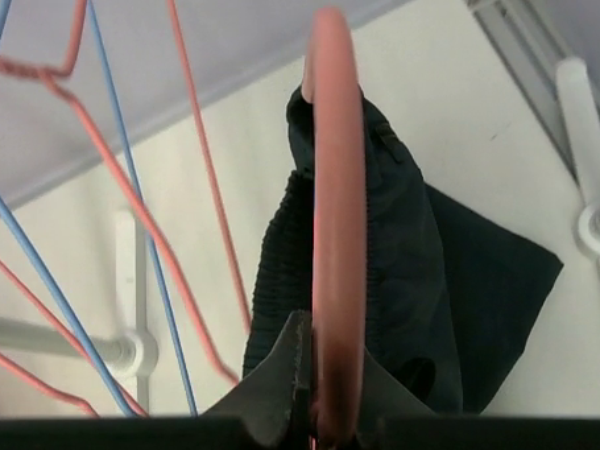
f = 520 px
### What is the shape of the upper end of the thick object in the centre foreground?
Its upper end is rounded.

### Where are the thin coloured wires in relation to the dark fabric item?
To the left of it

### How much is the distance from the point at x=481, y=301 to the navy shorts at pixel x=429, y=264, in cm?
As the crow flies, the point at x=481, y=301 to the navy shorts at pixel x=429, y=264 is 24.7 centimeters.

### Range to the point at x=594, y=156, in cm?
The point at x=594, y=156 lies at roughly 48.6 centimeters from the camera.

### In this picture, how far from the camera is the navy shorts at pixel x=429, y=264, in cm?
By my estimate, the navy shorts at pixel x=429, y=264 are 26.2 centimeters from the camera.

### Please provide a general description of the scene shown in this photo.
A blurred pink rod-like object stands upright in the foreground, with a dark fabric item behind it. Thin pink and blue wires, resembling parts of hangers, cross the left side of the view. The background is largely a pale surface, with white fittings near the left and right sides.

